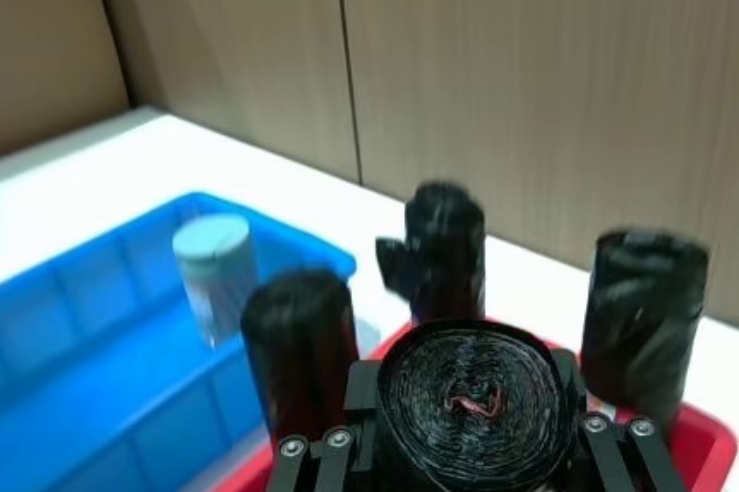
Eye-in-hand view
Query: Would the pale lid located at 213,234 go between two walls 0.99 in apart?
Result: nope
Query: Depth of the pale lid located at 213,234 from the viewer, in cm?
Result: 44.0
